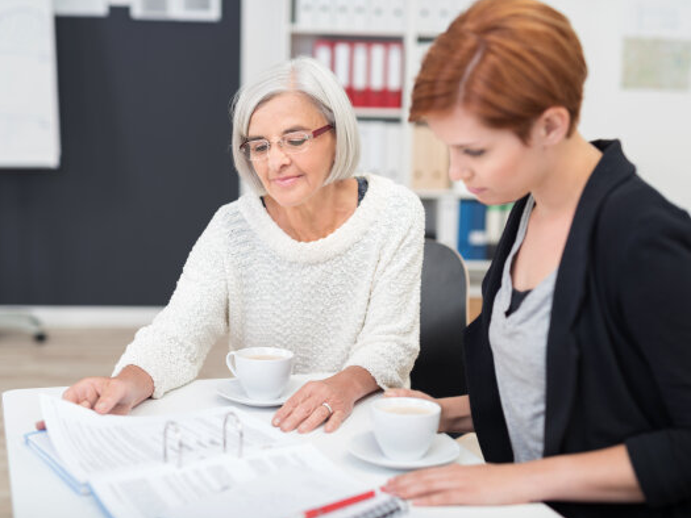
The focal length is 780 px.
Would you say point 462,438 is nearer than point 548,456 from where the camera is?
No

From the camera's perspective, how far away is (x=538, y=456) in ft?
3.44

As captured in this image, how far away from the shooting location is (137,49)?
448 centimetres

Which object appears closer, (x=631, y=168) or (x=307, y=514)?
(x=307, y=514)

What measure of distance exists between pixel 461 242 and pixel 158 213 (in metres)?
1.80

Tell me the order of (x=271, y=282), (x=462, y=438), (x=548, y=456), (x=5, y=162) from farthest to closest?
(x=5, y=162)
(x=462, y=438)
(x=271, y=282)
(x=548, y=456)

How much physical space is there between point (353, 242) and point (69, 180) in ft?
11.1

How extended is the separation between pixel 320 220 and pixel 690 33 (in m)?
3.88

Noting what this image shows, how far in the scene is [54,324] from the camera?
461 cm

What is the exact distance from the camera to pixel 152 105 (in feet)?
14.9

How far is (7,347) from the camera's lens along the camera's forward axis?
406 cm

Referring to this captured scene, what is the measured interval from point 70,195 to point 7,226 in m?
0.40

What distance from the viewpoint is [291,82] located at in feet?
4.91

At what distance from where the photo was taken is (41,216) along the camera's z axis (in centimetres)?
451

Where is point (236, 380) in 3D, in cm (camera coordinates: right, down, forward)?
(-18, 20, 126)

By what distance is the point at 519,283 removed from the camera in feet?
3.61

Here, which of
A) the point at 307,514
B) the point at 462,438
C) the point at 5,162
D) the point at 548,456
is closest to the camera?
the point at 307,514

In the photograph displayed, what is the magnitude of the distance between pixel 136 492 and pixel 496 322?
1.78 feet

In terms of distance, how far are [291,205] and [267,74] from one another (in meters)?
0.26

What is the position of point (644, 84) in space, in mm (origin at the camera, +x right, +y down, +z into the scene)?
(1787, -1043, 4640)

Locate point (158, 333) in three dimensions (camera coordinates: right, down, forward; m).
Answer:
(-0.33, 0.13, 1.36)

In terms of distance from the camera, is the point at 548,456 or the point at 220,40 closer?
the point at 548,456

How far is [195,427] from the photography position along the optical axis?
1015 mm
